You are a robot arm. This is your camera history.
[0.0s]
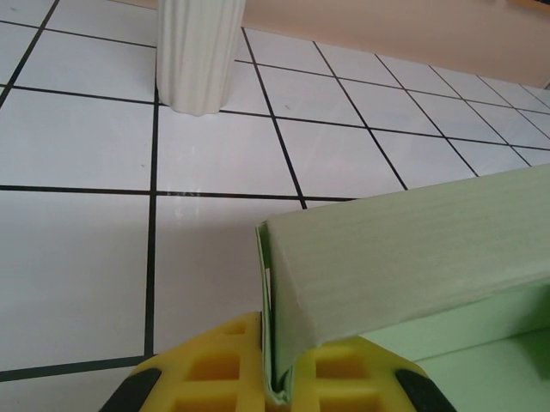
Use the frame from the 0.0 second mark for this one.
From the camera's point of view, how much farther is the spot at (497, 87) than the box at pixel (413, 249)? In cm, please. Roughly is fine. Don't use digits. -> forty-seven centimetres
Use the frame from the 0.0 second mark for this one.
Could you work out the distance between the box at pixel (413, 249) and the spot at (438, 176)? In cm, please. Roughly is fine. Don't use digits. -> twenty-seven centimetres
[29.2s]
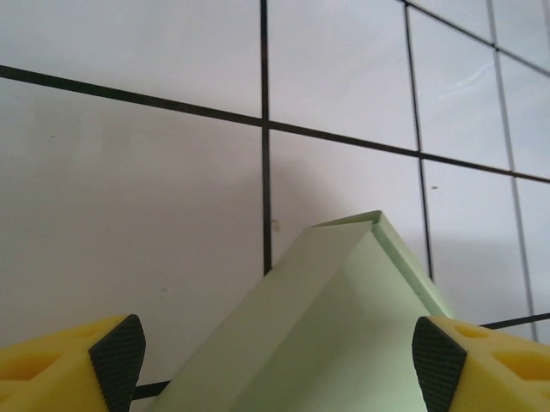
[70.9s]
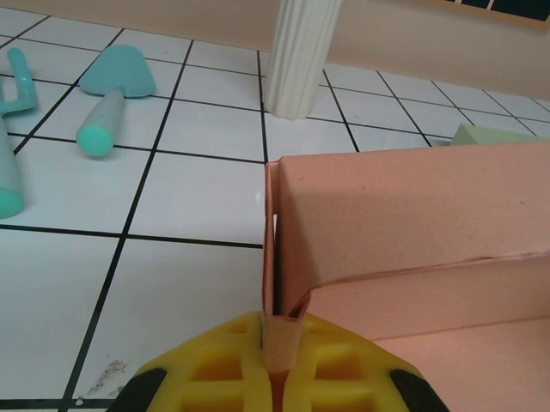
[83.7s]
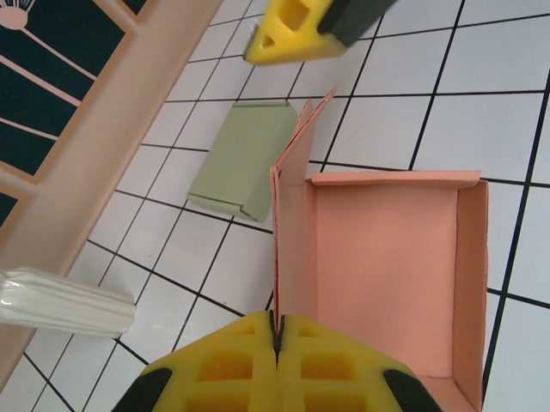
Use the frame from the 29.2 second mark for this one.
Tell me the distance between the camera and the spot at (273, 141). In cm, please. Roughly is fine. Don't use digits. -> fifteen centimetres
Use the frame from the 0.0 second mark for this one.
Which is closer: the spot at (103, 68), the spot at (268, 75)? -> the spot at (103, 68)
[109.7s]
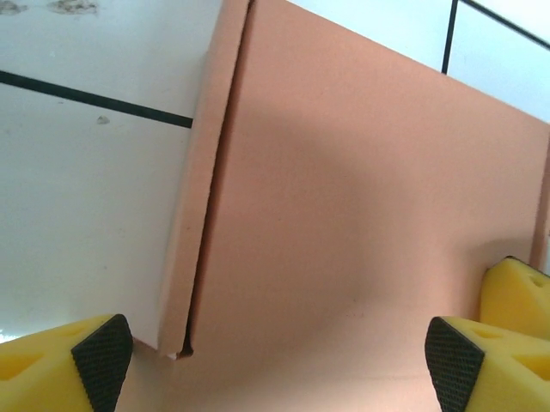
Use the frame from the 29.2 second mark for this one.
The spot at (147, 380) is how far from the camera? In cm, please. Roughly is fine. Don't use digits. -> eleven centimetres
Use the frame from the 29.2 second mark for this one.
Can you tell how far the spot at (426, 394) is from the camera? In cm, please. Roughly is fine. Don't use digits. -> nine centimetres
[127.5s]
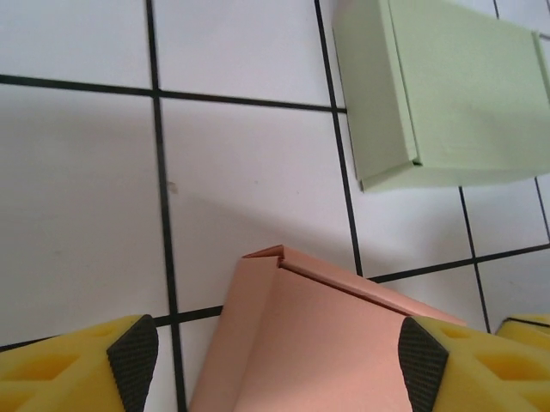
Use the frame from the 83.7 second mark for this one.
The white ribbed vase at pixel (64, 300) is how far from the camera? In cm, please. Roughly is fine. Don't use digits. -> thirty-eight centimetres
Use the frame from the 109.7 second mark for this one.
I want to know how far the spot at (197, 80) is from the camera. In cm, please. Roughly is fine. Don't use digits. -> thirteen centimetres
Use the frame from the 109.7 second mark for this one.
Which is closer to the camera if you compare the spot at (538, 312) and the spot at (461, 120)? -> the spot at (538, 312)
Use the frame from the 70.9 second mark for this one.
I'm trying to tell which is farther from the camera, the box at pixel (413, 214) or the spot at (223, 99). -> the spot at (223, 99)
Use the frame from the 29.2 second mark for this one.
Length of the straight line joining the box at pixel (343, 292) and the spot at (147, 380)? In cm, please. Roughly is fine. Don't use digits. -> seven centimetres
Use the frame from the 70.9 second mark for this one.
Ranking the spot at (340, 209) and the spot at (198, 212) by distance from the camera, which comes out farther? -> the spot at (198, 212)
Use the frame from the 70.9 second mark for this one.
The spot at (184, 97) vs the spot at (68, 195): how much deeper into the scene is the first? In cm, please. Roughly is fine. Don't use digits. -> fourteen centimetres
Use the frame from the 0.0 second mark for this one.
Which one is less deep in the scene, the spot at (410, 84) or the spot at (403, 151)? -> the spot at (403, 151)
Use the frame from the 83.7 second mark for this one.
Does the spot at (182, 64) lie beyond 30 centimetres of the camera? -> yep
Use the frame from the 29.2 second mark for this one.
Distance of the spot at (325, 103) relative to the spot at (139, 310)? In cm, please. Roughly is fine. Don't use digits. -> twelve centimetres
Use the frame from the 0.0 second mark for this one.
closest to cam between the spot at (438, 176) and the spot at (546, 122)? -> the spot at (438, 176)
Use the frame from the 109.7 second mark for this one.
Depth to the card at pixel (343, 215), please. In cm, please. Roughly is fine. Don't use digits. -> eleven centimetres
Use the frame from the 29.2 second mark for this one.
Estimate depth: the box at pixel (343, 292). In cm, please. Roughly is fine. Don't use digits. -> ten centimetres
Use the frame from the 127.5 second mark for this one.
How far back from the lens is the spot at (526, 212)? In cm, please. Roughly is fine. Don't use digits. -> twenty-seven centimetres
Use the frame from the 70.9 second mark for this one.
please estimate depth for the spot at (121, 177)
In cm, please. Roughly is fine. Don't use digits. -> twenty-six centimetres
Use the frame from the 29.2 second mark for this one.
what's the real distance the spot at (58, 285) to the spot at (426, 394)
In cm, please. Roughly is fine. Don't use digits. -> eleven centimetres
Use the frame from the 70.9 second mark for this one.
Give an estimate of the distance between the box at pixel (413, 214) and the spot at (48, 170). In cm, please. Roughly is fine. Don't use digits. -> twenty-seven centimetres
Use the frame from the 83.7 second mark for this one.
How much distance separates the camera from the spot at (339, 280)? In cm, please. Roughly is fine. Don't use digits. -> twenty-four centimetres
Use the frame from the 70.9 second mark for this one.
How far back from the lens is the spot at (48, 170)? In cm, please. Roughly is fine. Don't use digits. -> twenty-five centimetres
